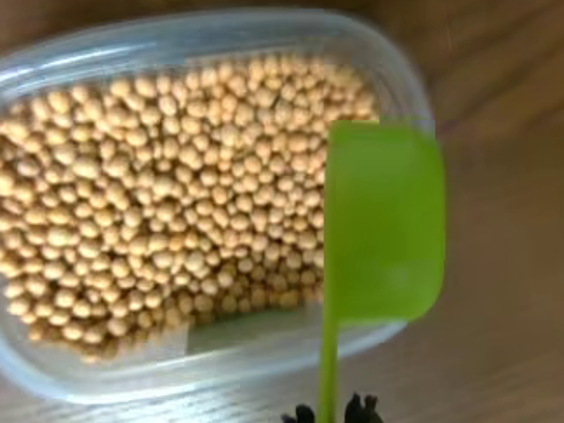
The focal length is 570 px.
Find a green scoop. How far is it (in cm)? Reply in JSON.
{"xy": [380, 223], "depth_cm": 10.7}
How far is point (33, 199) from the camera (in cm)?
18.6
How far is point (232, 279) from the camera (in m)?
0.219
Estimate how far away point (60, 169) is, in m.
0.187
